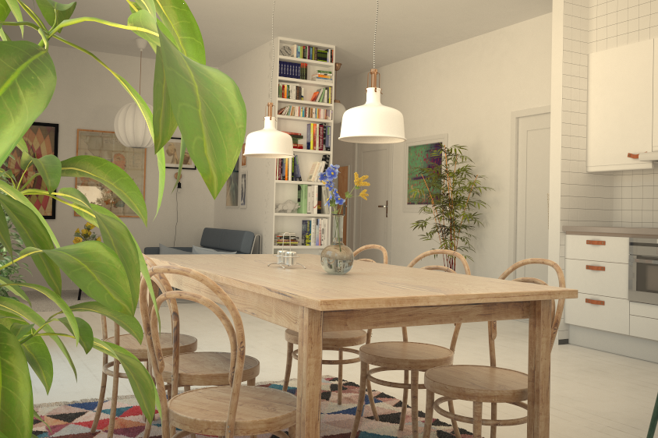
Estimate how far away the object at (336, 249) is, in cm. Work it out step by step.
Edges: (338, 165), (338, 274)
True size ≈ 38.7 cm
Size in the image = 274 − 165 = 109 px
Focal length ≈ 690 px
Depth = focal length × true size / size in the image = 690 × 38.7 / 109 = 245.0 cm
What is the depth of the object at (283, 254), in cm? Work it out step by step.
Edges: (284, 232), (284, 268)
True size ≈ 13.7 cm
Size in the image = 268 − 232 = 36 px
Depth = focal length × true size / size in the image = 690 × 13.7 / 36 = 262.6 cm
